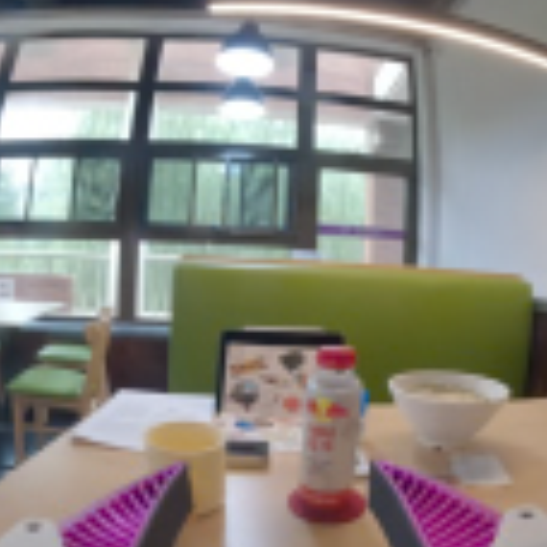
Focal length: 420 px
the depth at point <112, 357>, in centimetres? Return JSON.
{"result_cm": 276}
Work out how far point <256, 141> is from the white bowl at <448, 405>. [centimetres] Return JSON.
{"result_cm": 300}
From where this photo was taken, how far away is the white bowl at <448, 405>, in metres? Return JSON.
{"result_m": 0.52}
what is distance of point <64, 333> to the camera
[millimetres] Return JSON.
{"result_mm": 2658}
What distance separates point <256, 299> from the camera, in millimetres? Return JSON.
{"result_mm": 1369}
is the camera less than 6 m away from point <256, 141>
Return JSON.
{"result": true}
